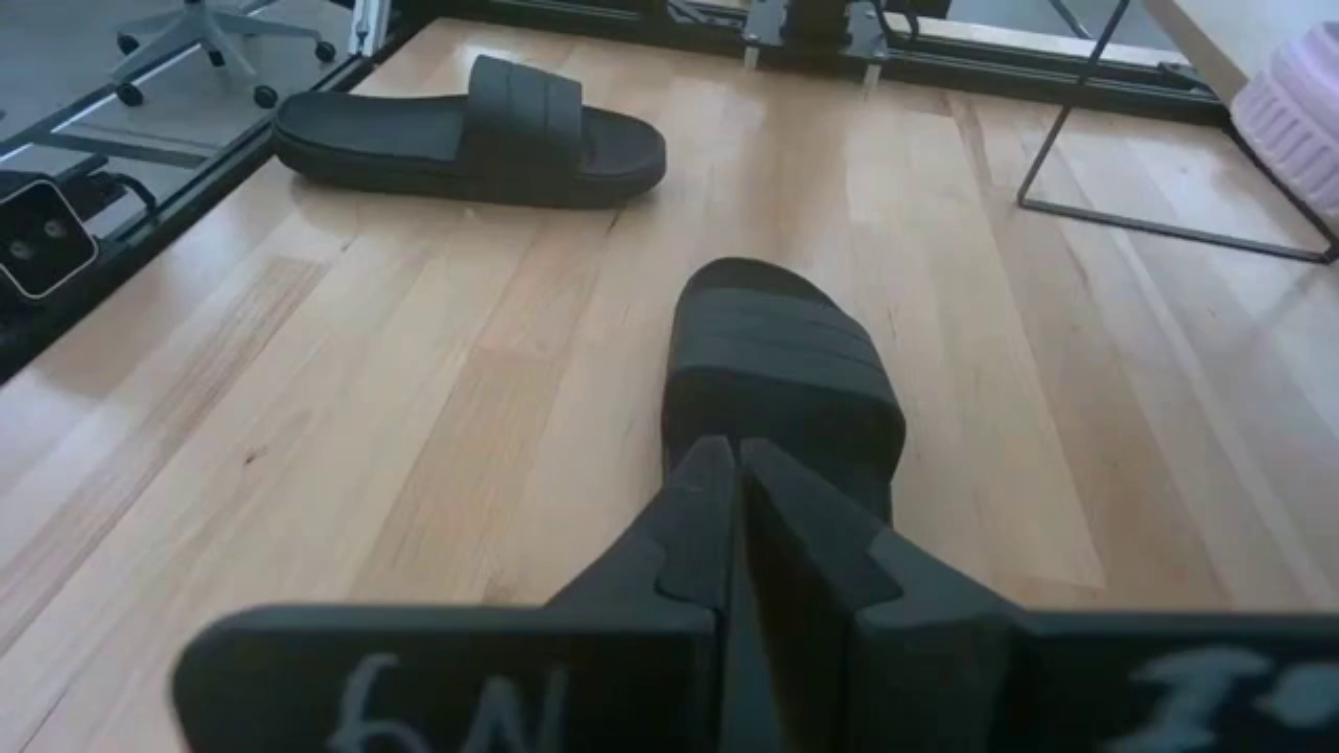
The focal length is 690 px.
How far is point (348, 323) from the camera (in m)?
0.333
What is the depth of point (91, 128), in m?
1.898
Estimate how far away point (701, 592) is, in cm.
6.1
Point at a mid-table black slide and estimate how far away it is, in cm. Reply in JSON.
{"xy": [509, 145], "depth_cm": 38.7}
